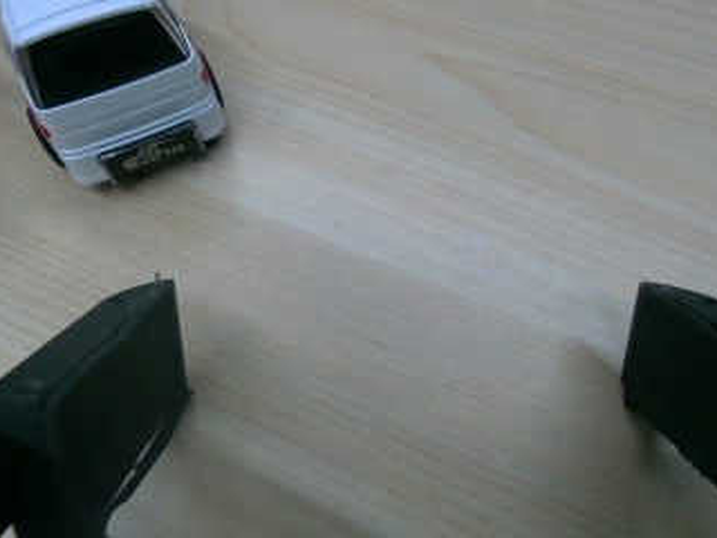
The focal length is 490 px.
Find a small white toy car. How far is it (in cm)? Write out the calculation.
Position in the image: (115, 72)
Opposite edges: (27, 100), (197, 48)
Apparent size = sqrt((197 - 27)^2 + (100 - 48)^2) = 178 px
True size ≈ 3.6 cm
Distance = focal length * true size / apparent size = 490 * 3.6 / 178 = 9.9 cm
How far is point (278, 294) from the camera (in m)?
0.107
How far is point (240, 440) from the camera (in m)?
0.093
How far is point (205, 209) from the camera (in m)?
0.118
